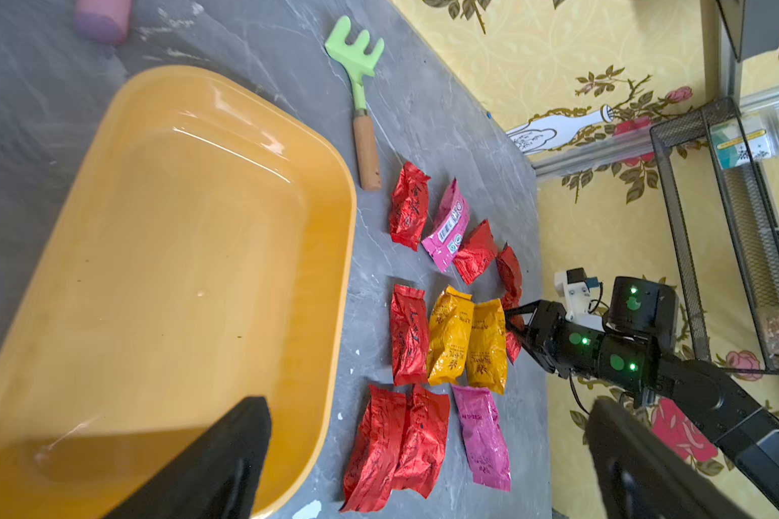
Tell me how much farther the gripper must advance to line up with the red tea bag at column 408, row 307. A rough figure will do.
24 centimeters
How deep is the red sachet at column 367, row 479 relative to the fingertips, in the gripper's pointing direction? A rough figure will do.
11 centimeters
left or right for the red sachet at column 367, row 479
left
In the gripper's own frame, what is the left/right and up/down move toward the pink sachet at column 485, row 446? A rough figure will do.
right 8 centimeters, then down 34 centimeters
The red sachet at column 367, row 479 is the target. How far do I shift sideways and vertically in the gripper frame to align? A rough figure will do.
left 5 centimeters, then down 24 centimeters
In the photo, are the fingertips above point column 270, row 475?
yes
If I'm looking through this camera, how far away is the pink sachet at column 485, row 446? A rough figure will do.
43 centimeters
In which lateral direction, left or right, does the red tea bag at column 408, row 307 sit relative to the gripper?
left
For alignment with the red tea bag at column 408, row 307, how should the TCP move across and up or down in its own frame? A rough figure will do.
left 2 centimeters, then down 16 centimeters
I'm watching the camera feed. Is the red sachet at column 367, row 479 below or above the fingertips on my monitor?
below
